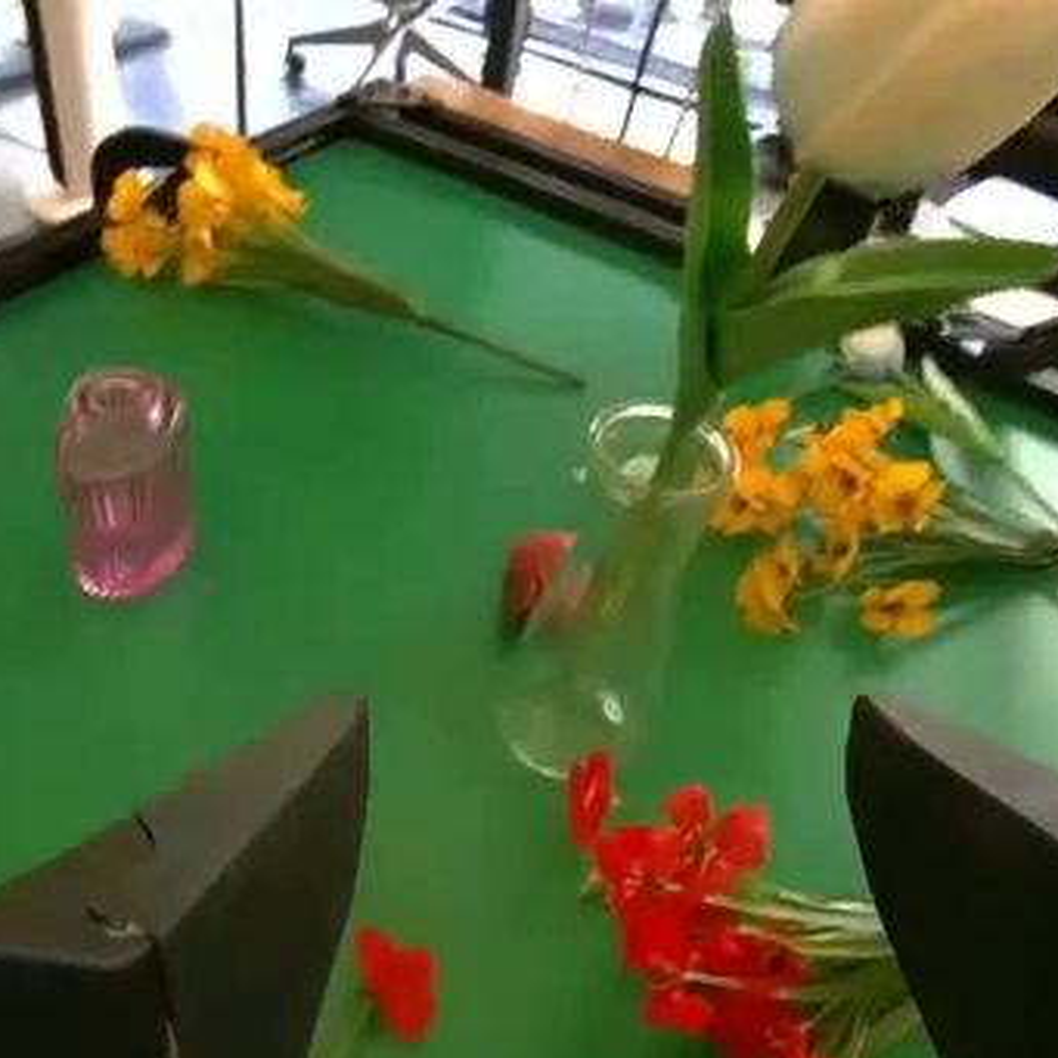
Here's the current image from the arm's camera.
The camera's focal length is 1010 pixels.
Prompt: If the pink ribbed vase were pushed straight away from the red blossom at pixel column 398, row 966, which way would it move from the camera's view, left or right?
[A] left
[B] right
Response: A

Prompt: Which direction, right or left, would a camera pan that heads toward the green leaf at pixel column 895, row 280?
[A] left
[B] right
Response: B

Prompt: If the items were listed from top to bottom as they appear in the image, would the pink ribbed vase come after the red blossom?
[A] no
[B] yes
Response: A

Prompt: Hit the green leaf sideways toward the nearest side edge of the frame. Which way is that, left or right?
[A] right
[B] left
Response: A

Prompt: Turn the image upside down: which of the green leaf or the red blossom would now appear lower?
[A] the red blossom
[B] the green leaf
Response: B

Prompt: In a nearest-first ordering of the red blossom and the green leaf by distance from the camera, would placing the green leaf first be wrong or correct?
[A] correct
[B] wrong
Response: A

